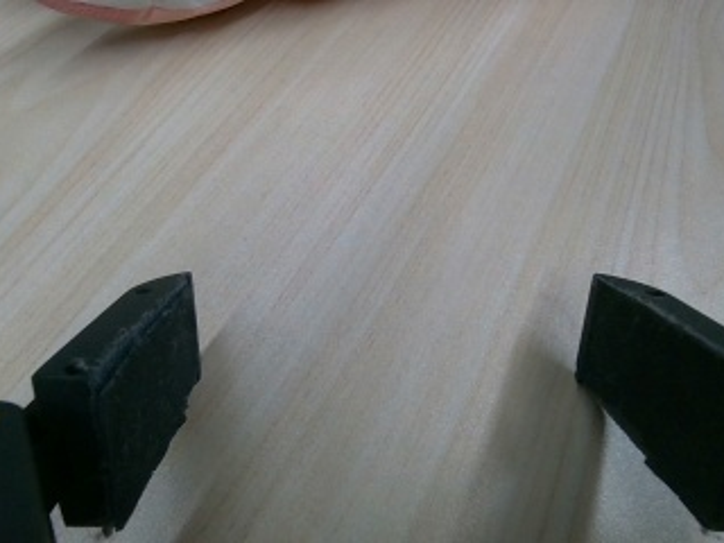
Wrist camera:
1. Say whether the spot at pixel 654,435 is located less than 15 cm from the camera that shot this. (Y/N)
Y
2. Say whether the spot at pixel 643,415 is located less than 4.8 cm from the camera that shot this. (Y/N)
N
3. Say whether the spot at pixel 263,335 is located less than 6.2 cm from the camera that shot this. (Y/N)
N
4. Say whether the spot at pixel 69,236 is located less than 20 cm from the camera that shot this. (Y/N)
Y
